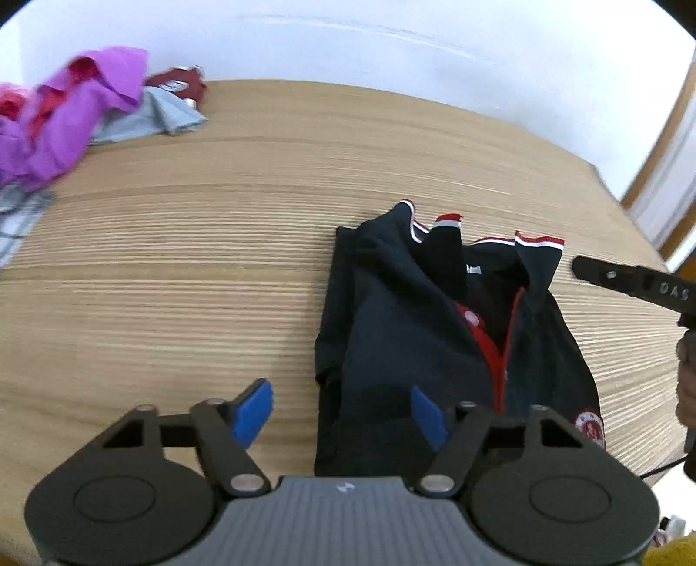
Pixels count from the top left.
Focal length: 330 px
point (205, 61) behind point (210, 304) (depth): 30.8 centimeters
depth at point (409, 157): 46.7 centimeters
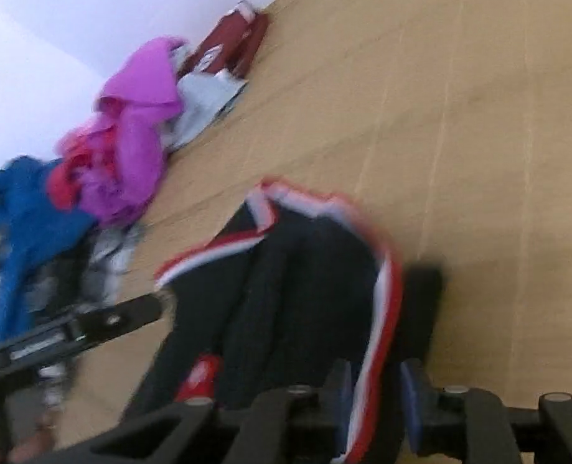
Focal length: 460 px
point (495, 12) behind point (523, 151) (depth): 9.5 centimeters
depth at point (507, 46): 30.0 centimeters
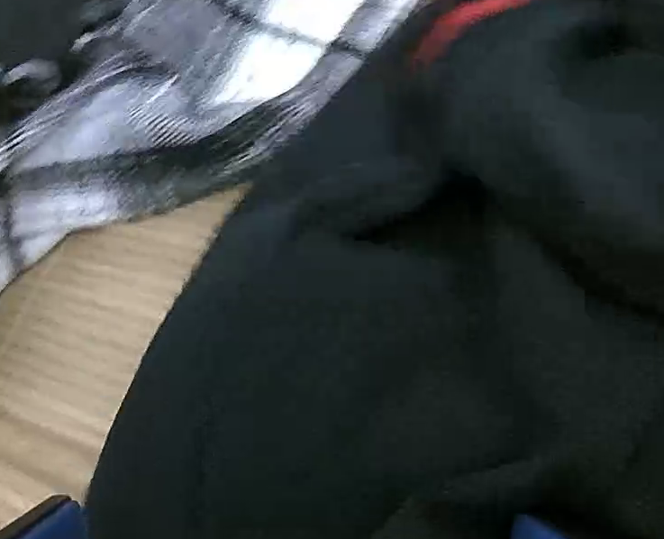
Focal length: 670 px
point (222, 21) behind point (50, 178) (depth): 4.3 centimeters
depth at point (37, 317): 24.2 centimeters
